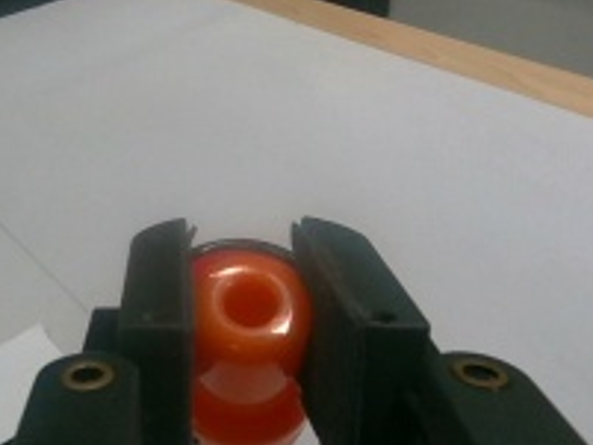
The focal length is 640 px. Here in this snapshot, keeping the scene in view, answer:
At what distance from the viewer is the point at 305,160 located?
354mm

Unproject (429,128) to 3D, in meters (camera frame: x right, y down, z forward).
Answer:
(0.073, -0.054, 0.385)

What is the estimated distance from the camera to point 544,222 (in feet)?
1.041

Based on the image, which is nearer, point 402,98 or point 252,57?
point 402,98

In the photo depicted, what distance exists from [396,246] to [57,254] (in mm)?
154

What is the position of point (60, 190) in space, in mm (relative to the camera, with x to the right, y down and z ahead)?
(-124, -17, 323)

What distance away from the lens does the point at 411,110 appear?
0.402 metres

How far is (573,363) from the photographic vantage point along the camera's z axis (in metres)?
0.249

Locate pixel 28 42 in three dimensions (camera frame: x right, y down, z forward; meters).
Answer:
(-0.209, -0.141, 0.476)

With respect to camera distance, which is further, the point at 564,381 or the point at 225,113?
the point at 225,113

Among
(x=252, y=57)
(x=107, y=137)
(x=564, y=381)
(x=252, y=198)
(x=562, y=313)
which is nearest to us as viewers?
(x=564, y=381)

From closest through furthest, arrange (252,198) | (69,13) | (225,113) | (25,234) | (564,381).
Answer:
(564,381) < (25,234) < (252,198) < (225,113) < (69,13)

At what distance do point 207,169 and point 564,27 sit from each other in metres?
1.470

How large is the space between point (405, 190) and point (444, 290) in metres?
0.073

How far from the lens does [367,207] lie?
32.2 centimetres

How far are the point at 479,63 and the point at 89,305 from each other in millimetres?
360

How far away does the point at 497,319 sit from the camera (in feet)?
0.871

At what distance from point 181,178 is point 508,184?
16.5 cm

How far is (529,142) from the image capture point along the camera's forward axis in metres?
0.376

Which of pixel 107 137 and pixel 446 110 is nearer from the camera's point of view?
pixel 107 137

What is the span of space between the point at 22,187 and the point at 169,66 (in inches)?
6.41

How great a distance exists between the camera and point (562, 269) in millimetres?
291

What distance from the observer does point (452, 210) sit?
1.060ft
